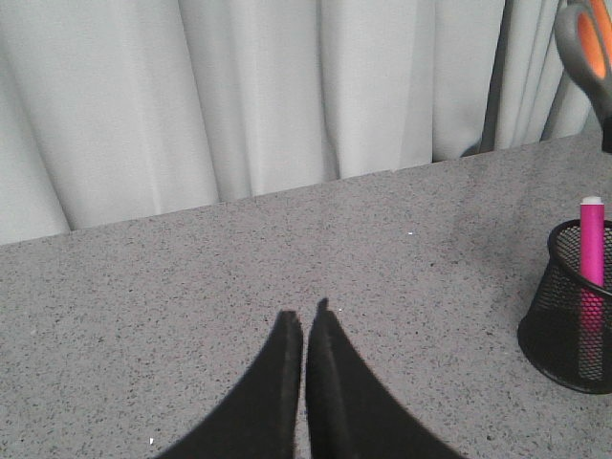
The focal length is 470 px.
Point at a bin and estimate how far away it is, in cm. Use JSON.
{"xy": [573, 316], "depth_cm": 32.4}
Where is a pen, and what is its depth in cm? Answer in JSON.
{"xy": [592, 251], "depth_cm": 33.7}
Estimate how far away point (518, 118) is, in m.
0.645
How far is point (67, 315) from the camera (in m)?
0.401
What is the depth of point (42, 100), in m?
0.451
